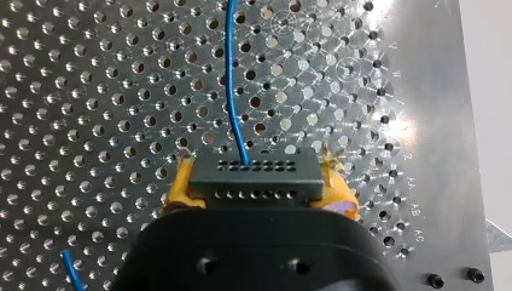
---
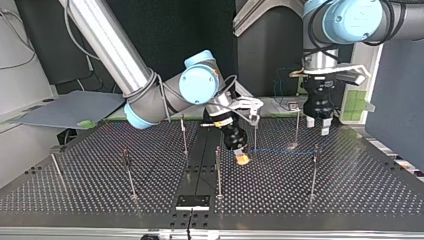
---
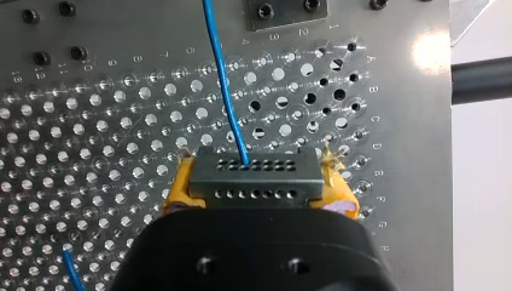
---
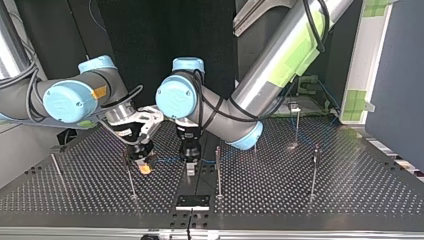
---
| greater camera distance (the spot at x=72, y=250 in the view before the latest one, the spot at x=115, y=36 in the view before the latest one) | The spot at x=72, y=250 in the view before the latest one |
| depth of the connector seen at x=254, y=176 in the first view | 0.115 m |
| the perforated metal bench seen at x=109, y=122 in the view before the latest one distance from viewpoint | 0.281 m |
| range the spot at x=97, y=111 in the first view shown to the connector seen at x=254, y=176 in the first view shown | 0.200 m |
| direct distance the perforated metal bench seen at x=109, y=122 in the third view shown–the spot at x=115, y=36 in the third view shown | 0.064 m |
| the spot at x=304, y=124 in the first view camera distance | 0.266 m |
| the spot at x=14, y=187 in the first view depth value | 0.283 m |
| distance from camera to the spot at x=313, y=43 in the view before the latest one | 0.245 m |
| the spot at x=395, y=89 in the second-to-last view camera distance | 0.246 m |
